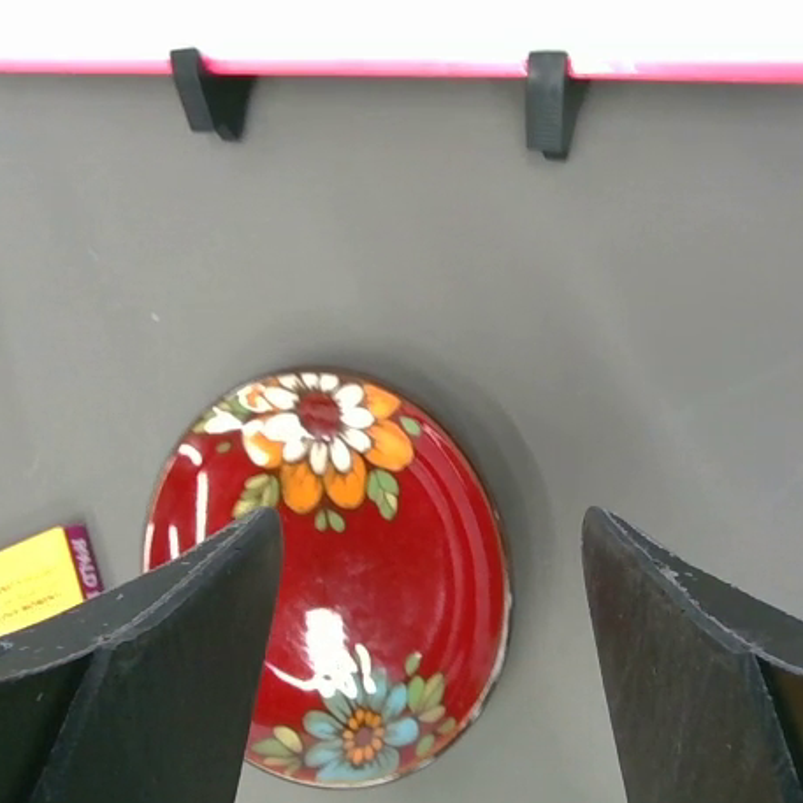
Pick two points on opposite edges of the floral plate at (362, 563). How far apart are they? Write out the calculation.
Physical span ≈ 15.7 cm
Opposite edges: (240, 389), (436, 756)
Span in the image = √((436 - 240)² + (756 - 389)²) = 416 px
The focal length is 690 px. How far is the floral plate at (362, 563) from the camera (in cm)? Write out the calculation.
Distance = focal length × physical span / span in the image = 690 × 15.7 / 416 = 26.0 cm
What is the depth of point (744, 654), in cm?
7.4
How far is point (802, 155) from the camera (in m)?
0.23
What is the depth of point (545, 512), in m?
0.25
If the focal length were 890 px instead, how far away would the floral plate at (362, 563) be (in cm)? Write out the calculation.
Distance = focal length × physical span / span in the image = 890 × 15.7 / 416 = 33.6 cm
